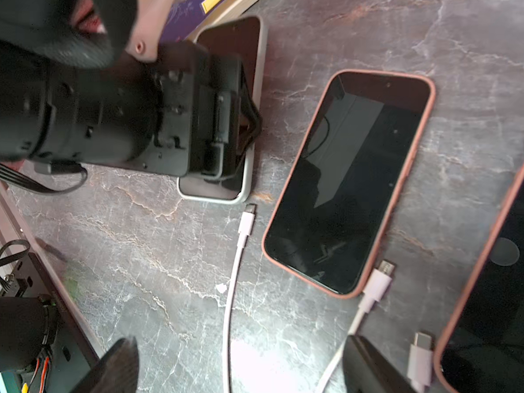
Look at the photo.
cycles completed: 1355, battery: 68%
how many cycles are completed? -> 1355 cycles are completed.
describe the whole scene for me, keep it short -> Three phones lie on a grey, veined surface, two with pinkish edges and one with a pale edge that is partly hidden by a black robot arm. White cables with exposed connectors lie near them. Dark gripper tips show at the bottom edge, and some dark equipment with coloured wires is at the lower left.
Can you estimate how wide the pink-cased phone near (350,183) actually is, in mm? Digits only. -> 73
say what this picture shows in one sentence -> A wrist camera view of a grey marbled surface with phones and white charging cables on it, and a black robot arm reaching in at the upper left.
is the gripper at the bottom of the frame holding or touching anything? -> No, its jaws look open and nothing is gripped between them.
